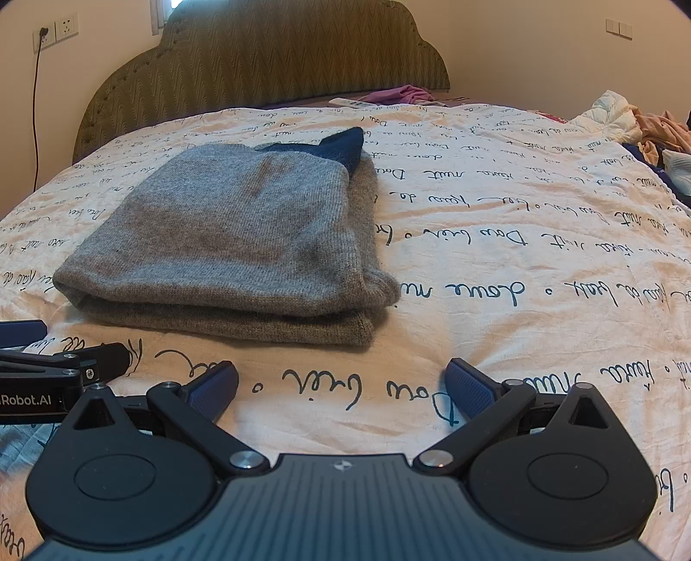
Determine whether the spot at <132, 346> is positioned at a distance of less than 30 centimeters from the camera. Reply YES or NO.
YES
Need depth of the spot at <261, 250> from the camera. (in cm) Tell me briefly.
Approximately 17.4 centimeters.
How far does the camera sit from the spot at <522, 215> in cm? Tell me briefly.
Depth: 24.8 centimeters.
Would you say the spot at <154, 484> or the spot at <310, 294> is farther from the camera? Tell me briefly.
The spot at <310, 294>, it's more distant.
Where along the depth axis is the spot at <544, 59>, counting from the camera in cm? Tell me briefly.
Depth: 125.2 centimeters.
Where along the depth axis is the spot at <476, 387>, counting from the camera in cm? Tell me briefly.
Close to 10.1 centimeters.
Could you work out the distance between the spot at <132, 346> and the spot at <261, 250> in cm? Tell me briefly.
Around 9.3 centimeters, point to point.
